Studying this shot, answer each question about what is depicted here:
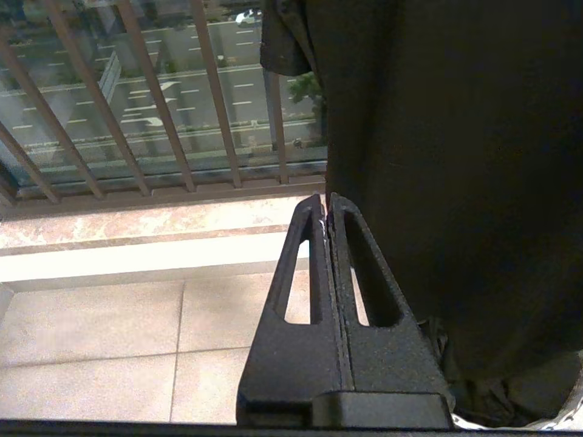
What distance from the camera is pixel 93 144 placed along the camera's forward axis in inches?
38.26

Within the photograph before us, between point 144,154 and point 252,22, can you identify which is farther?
point 144,154

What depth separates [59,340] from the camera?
1167 millimetres

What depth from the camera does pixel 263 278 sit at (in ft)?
4.137

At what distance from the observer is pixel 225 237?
44.32 inches

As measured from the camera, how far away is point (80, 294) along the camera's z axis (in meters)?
1.254

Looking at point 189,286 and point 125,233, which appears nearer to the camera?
point 125,233

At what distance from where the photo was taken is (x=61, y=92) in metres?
0.851

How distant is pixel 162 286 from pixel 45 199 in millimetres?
418

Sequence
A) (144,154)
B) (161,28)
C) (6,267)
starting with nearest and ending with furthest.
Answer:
(161,28)
(144,154)
(6,267)

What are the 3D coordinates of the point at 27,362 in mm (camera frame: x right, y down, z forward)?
(-765, 416, 1132)

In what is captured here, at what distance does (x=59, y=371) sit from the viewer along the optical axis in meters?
1.113

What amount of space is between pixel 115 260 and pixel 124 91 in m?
0.537

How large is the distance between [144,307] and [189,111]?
2.109 ft

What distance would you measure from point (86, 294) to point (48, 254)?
0.193m

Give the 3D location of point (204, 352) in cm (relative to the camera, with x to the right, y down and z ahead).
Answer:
(-24.8, 38.2, 112.8)

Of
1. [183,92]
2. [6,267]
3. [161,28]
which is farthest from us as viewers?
[6,267]

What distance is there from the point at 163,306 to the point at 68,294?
12.60 inches

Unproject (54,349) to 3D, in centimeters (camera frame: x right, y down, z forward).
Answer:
(-69.5, 38.5, 115.2)

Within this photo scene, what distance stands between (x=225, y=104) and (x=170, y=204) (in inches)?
13.51

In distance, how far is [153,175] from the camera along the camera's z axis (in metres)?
1.064

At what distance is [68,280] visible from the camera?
1226 millimetres

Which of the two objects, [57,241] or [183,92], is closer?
[183,92]
